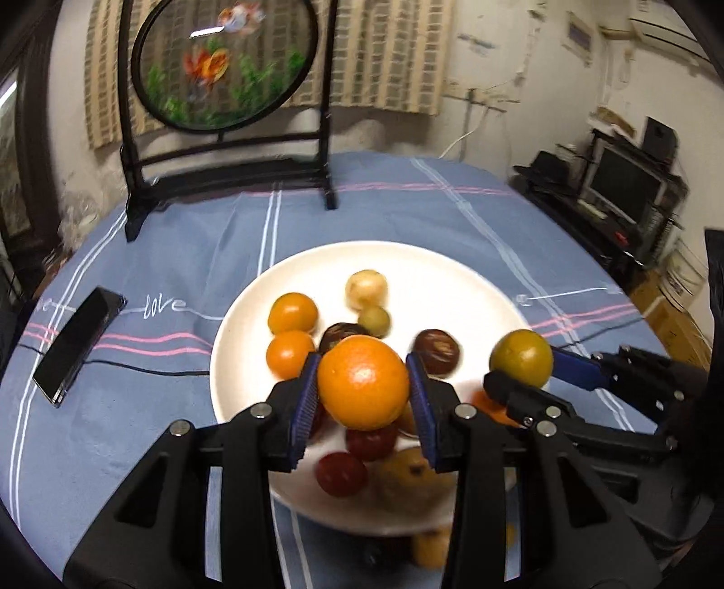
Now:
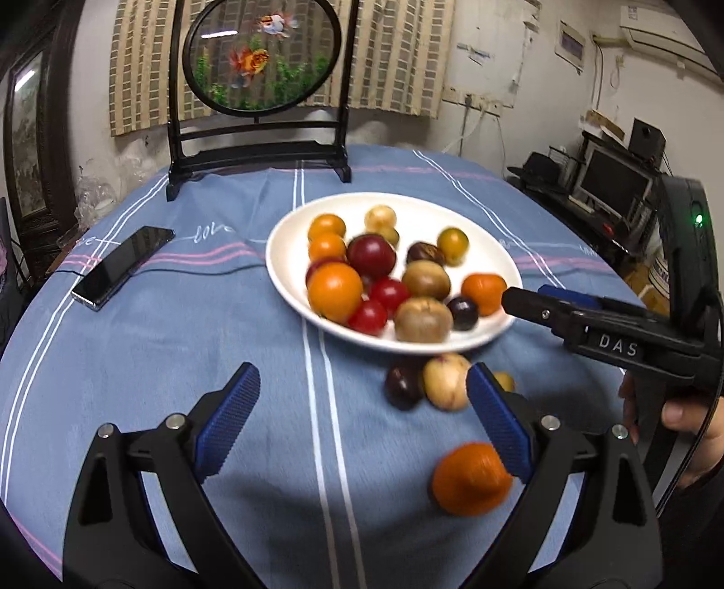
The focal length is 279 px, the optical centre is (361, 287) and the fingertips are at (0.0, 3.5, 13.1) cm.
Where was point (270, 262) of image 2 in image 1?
[215, 373]
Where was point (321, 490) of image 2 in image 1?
out of view
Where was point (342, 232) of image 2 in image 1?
[312, 322]
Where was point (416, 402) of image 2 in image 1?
[400, 566]
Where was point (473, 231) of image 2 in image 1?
[485, 292]
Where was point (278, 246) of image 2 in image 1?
[229, 345]
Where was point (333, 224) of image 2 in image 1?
[300, 310]
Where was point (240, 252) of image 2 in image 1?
[187, 347]
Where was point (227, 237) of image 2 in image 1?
[176, 318]
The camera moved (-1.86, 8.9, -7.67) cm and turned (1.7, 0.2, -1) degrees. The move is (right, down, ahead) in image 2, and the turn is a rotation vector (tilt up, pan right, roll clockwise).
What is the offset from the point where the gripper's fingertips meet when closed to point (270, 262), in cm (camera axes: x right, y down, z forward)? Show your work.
Match in image 1: (215, 373)
Lens distortion: too large to triangulate
Depth by eye ≈ 22.8 cm
Right of the camera ≈ -7.8 cm
Down from the camera ≈ -2.2 cm
From the fingertips = (right, down, depth) - fingertips = (-7.8, -2.2, 22.8) - (0.0, 3.5, 13.1) = (-7.8, -5.7, 9.7) cm
Between the fingers? no
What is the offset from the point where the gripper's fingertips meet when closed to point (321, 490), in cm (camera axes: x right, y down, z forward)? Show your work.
Match in image 1: out of view, so can't triangulate
Depth by eye ≈ 12.6 cm
Right of the camera ≈ -2.3 cm
Down from the camera ≈ 11.5 cm
From the fingertips = (right, down, depth) - fingertips = (-2.3, 11.5, 12.6) - (0.0, 3.5, 13.1) = (-2.3, 8.0, -0.5) cm
Between the fingers? no
